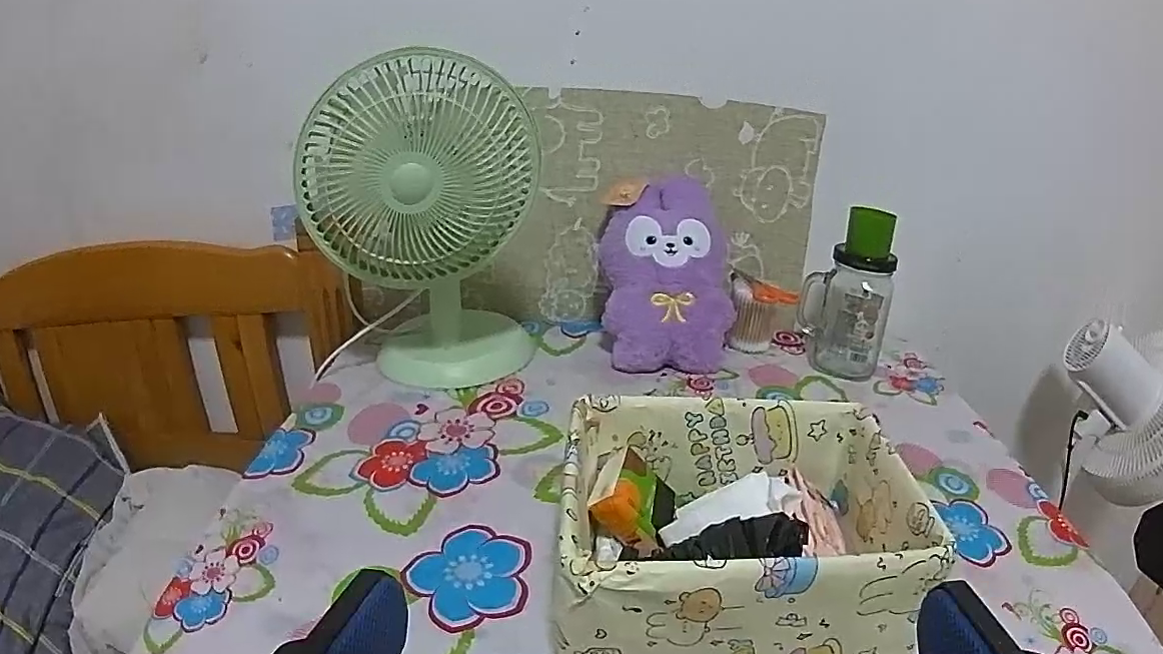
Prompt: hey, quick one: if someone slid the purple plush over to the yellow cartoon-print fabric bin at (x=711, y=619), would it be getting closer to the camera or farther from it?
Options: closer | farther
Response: closer

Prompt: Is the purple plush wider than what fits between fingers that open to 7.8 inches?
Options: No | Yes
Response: No

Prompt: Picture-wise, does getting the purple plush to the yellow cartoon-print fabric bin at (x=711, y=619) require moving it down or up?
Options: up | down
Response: down

